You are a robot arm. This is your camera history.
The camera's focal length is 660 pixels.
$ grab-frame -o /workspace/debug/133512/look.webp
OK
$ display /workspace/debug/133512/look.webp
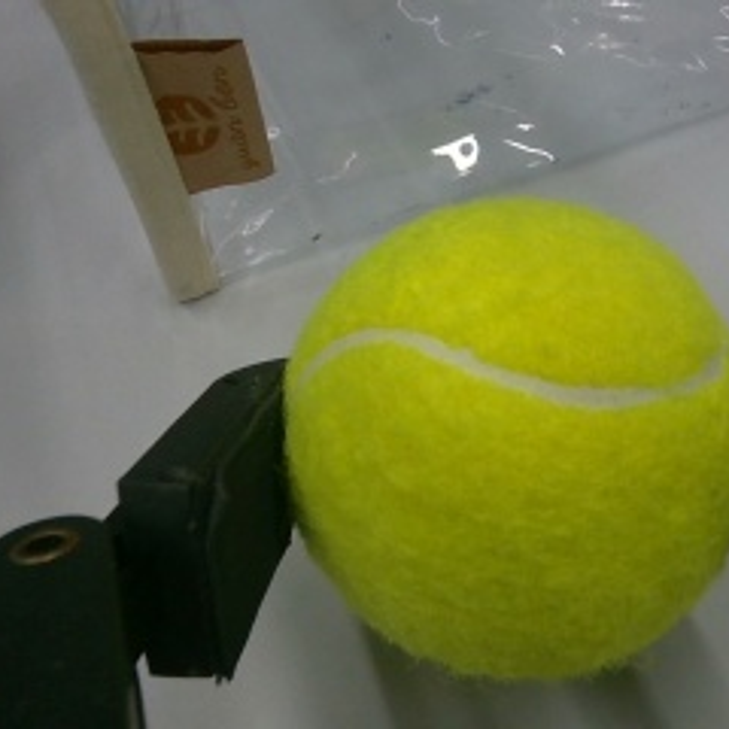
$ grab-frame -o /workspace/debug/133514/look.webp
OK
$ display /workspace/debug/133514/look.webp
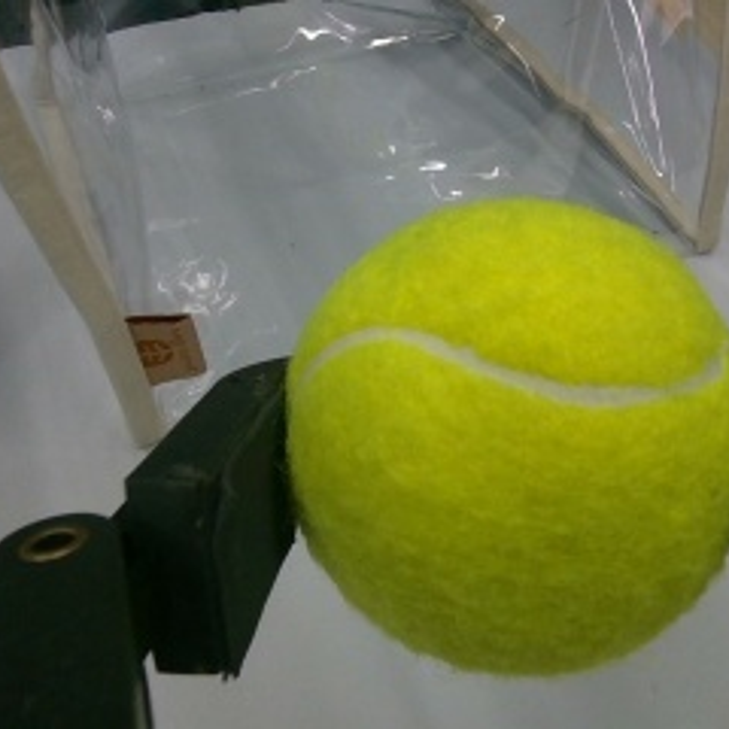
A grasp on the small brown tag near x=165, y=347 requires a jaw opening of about 1.6 cm.
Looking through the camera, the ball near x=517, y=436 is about 6.9 cm away.
